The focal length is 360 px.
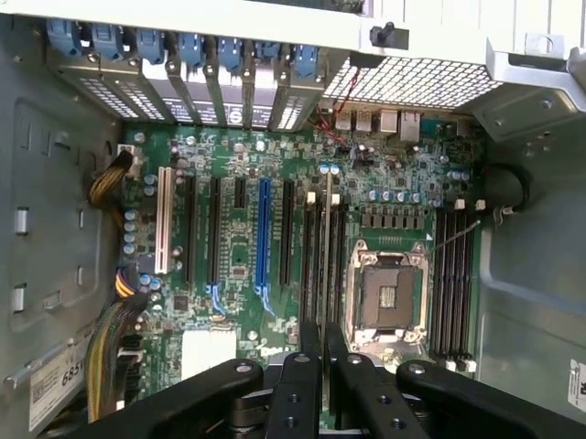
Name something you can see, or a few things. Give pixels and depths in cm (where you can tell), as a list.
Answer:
- CPU socket (385, 292): 32.7 cm
- ram (327, 229)

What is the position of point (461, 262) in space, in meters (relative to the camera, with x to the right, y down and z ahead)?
(0.158, 0.036, 0.336)

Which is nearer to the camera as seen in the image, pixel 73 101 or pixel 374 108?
pixel 73 101

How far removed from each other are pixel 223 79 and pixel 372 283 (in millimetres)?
213

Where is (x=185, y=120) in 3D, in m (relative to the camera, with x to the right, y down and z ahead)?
(-0.087, -0.084, 0.291)

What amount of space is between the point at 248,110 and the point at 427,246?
20.2 centimetres

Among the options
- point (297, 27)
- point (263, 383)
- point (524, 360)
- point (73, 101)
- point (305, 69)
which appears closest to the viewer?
point (263, 383)

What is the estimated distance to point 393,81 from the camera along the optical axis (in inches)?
9.44

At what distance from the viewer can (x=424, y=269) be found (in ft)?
1.091

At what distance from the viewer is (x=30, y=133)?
17.8cm

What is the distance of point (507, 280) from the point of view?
1.020 feet

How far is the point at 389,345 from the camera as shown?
12.77 inches

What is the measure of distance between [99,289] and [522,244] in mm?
340

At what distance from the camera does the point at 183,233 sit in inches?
11.94

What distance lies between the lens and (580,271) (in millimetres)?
239

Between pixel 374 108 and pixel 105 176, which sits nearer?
pixel 105 176

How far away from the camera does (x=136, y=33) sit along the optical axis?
17.8 centimetres

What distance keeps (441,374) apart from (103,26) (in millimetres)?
206
